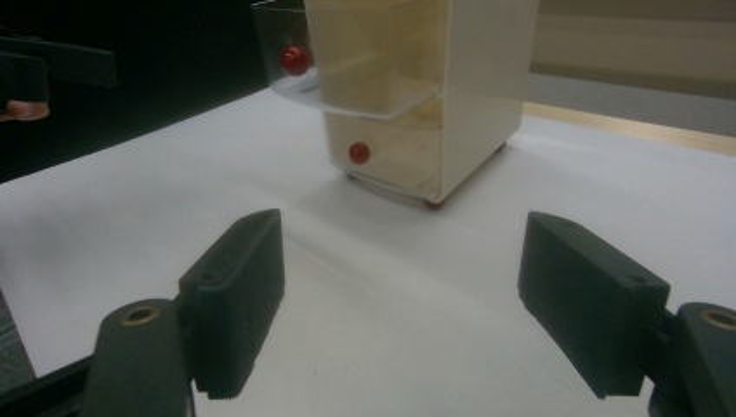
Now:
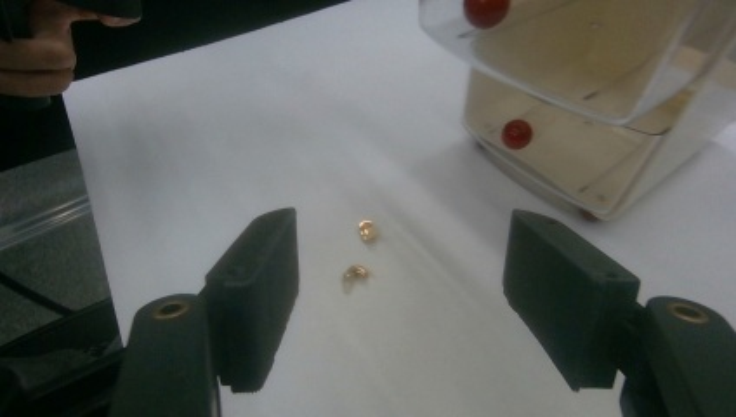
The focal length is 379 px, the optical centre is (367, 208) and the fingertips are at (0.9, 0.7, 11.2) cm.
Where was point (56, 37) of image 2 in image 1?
out of view
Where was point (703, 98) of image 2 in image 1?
[448, 97]
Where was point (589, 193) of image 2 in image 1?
[425, 188]
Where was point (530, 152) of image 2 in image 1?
[375, 166]
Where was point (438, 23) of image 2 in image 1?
[286, 86]
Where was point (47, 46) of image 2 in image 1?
out of view
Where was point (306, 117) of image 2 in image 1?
[207, 185]
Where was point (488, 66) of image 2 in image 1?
[332, 106]
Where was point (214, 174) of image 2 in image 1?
[125, 240]
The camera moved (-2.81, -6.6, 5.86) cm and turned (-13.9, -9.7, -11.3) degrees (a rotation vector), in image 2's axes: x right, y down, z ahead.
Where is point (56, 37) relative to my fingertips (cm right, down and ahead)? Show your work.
Match in image 1: out of view, so can't triangulate
Depth: about 21.5 cm
Right of the camera: about -17.8 cm
Down from the camera: about -9.8 cm
Offset = (right, down, depth) - fingertips = (-17.8, -9.8, 21.5) - (0.9, 0.7, 11.2) = (-18.7, -10.5, 10.3) cm
Between the fingers? no
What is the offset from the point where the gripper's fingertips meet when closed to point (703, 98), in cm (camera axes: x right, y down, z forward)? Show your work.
Match in image 1: (448, 97)
Lens distortion: small
With the camera's turn undone = (448, 97) rotated by (13.9, 9.7, 11.3) degrees = (566, 6)
Shift in x = 566 - 703 = -137 px
Pixels from centre = 566 - 367 = 199 px
Depth = (focal length * move right - pixels from centre * move ahead) / shift = (379 * (-2.81) - 199 * 5.86) / (-137) = (-1064.99 - 1166.14) / (-137) = -2231.13 / (-137) = 16.3 cm
Right of the camera: about 14.6 cm
Down from the camera: about -4.8 cm
Offset = (right, down, depth) - fingertips = (14.6, -4.8, 16.3) - (0.9, 0.7, 11.2) = (13.7, -5.5, 5.1) cm
Between the fingers? no
